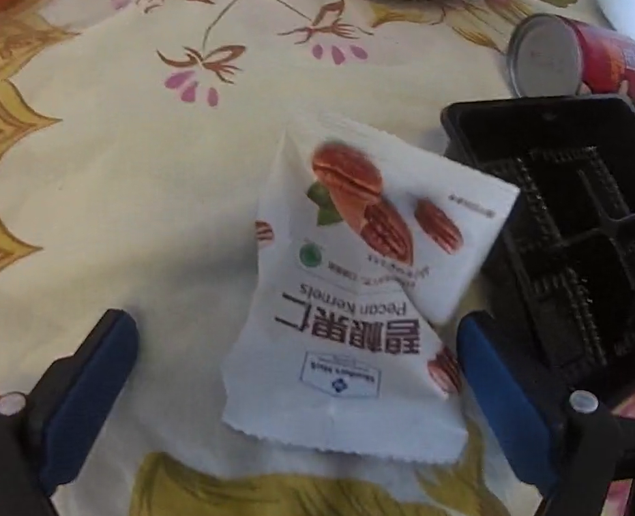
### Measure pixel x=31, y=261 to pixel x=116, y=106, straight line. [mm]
Around 70 mm

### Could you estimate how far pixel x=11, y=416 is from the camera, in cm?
Around 6.2 cm

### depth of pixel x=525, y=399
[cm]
Around 7.6 cm

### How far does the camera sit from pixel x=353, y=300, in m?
Around 0.120 m

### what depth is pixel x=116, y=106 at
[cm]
Around 14.3 cm

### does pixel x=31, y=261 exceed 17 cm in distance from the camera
No

